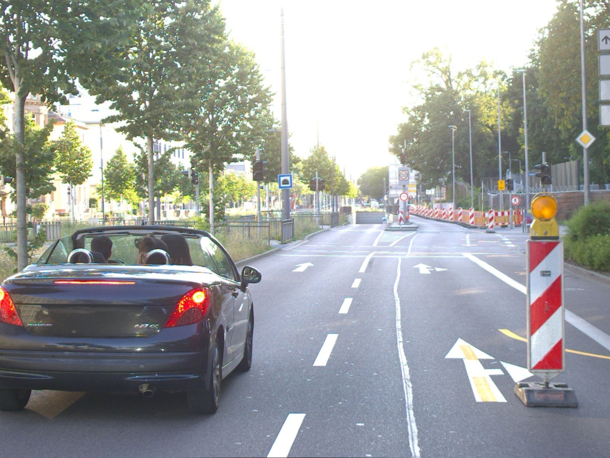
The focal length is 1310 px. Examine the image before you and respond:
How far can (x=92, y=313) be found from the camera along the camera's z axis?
8826mm

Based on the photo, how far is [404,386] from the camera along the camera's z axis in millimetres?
11236

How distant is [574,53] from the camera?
4049cm

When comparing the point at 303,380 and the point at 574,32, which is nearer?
the point at 303,380

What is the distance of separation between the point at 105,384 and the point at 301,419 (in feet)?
4.95

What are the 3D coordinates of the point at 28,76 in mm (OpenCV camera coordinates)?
(-3873, -2117, 18200)

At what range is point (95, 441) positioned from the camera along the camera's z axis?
8486 mm

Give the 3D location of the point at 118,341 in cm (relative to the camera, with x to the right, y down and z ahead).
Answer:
(-126, 76, 880)

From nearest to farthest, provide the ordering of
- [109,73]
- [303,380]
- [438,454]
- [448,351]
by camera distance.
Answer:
[438,454], [303,380], [448,351], [109,73]

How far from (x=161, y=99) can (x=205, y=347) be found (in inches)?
786

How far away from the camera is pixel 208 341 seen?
8.93 metres

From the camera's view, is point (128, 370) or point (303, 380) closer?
point (128, 370)

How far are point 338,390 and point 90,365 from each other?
9.30 feet

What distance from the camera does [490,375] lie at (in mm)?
12070

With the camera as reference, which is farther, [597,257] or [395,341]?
[597,257]

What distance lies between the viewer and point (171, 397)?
877 cm

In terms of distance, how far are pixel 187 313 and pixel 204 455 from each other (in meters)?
1.26

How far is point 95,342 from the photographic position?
879 cm

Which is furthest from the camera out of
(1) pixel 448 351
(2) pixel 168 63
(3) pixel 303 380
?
(2) pixel 168 63

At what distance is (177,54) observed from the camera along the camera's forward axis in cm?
2803

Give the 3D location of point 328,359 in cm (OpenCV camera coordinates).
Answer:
(23, 129, 1299)

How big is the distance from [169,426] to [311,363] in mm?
3662

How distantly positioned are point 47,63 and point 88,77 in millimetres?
1683
